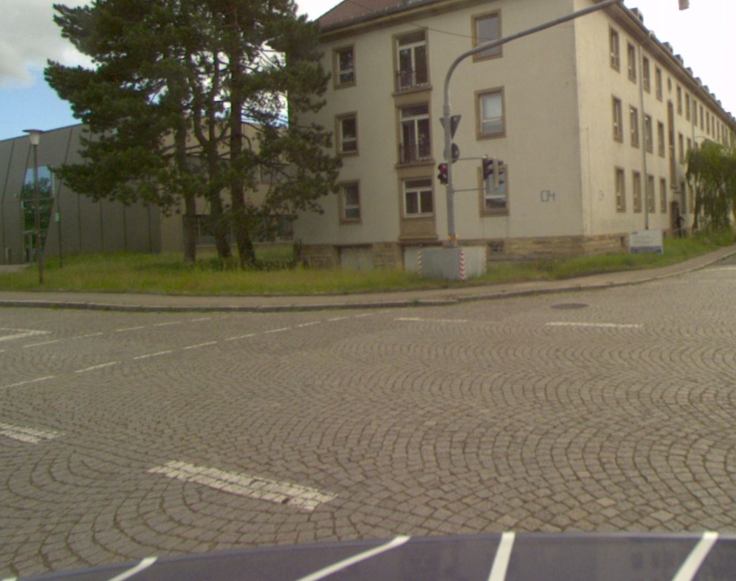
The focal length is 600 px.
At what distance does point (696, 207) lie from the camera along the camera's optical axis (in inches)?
1462

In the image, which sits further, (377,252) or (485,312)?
(377,252)

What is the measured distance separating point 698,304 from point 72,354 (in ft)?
35.3

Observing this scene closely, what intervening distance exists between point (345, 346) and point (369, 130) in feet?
74.1

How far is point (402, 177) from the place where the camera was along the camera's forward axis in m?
29.1

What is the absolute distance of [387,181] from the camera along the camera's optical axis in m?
29.7

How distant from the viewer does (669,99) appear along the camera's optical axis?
113 feet

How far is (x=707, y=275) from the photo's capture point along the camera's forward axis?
16666 millimetres

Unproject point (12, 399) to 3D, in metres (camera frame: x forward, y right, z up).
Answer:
(7.90, -3.73, -1.15)

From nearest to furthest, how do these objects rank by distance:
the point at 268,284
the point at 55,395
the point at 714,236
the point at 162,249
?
1. the point at 55,395
2. the point at 268,284
3. the point at 714,236
4. the point at 162,249

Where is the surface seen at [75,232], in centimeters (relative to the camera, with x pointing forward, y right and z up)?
(4893, -1993, 443)

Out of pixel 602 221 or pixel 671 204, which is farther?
pixel 671 204

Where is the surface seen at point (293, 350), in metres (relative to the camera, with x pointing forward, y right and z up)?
(9.30, -0.94, -0.85)

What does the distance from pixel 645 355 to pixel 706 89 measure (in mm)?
54959

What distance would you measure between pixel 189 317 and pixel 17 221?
148 feet

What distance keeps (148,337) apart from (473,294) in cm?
714

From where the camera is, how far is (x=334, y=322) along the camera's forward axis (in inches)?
493

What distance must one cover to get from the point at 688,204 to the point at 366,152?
24323mm

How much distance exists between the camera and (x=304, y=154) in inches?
1051

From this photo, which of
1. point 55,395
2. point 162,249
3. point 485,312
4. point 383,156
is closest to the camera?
point 55,395

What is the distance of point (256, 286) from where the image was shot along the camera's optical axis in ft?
58.2

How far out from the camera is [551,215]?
951 inches

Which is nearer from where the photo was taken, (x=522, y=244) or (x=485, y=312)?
(x=485, y=312)
